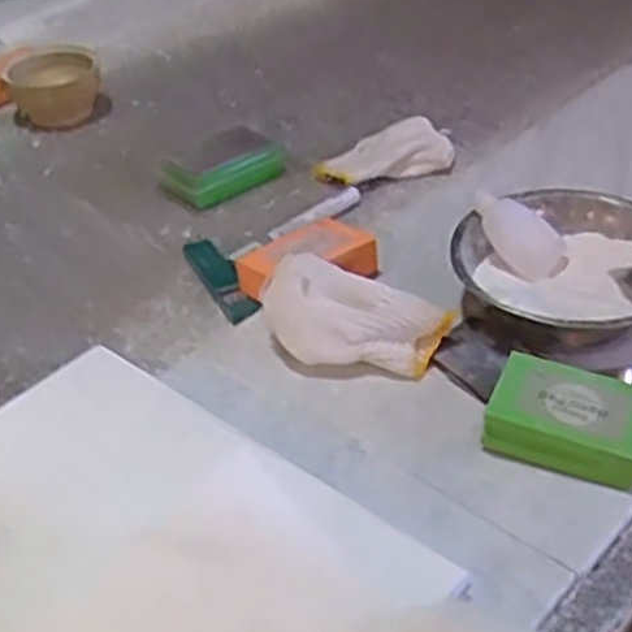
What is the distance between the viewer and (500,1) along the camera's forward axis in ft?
3.742

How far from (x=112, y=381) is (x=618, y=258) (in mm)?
373

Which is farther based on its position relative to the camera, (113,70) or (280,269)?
(113,70)

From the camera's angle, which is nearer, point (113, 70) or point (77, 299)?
point (77, 299)

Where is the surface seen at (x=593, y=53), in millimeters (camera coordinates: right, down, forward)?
(306, -288, 1020)

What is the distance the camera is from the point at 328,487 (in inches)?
20.31

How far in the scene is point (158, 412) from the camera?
21.75 inches

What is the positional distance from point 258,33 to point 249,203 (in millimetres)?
389

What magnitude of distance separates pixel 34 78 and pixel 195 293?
1.214 ft

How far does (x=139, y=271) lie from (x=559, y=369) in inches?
14.03

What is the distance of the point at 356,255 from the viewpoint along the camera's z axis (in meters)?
0.690

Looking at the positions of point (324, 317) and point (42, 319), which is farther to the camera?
point (42, 319)

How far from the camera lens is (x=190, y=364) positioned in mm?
642

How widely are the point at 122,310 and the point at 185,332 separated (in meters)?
0.064

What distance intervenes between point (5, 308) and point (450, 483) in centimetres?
38.8

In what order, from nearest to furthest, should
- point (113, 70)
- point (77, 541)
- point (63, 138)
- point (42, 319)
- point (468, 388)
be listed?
point (77, 541)
point (468, 388)
point (42, 319)
point (63, 138)
point (113, 70)

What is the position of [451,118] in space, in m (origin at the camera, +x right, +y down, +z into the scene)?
(0.133, -0.193, 0.907)

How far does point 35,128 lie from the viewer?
3.157 ft

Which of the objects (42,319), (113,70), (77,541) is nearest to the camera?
(77,541)

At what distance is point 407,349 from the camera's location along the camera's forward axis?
0.614 m

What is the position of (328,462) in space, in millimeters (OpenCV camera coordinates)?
(8, 89, 555)

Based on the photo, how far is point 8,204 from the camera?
0.838m

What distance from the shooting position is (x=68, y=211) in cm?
82.9
